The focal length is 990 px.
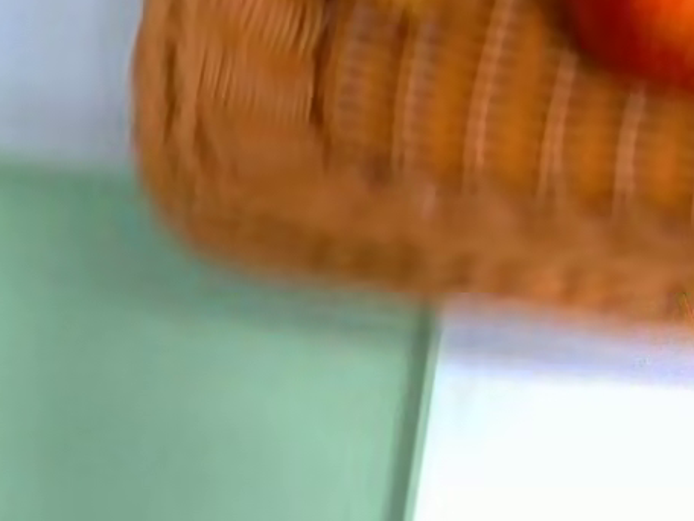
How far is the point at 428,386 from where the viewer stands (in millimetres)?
317

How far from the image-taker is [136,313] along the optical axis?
318 millimetres

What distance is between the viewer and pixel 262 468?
12.26 inches

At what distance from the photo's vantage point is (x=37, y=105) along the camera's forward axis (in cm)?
32.8

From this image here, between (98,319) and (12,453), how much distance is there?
0.052 m

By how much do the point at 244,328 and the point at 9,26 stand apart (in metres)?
0.130

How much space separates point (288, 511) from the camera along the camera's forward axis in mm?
310

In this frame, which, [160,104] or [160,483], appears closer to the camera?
[160,104]

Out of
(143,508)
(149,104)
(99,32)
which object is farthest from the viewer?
(99,32)

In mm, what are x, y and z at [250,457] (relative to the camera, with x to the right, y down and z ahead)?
(-31, 63, 312)

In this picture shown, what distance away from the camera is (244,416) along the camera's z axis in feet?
1.030

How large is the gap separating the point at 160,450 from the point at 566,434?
13.0cm

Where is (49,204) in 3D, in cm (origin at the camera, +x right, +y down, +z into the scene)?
(-9.9, -1.8, 32.3)

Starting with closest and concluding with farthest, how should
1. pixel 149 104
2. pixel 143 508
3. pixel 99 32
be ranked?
1. pixel 149 104
2. pixel 143 508
3. pixel 99 32

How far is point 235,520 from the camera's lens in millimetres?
308

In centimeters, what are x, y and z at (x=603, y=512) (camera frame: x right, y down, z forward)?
(8.0, 8.0, 31.4)

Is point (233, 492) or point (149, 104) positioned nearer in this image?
point (149, 104)

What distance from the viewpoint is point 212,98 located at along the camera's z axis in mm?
254

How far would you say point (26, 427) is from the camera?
0.311 m

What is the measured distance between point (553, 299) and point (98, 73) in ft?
0.585

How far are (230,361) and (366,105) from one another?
91 mm

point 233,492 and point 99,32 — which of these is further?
point 99,32

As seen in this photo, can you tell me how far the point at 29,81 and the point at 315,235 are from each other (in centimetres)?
14.7
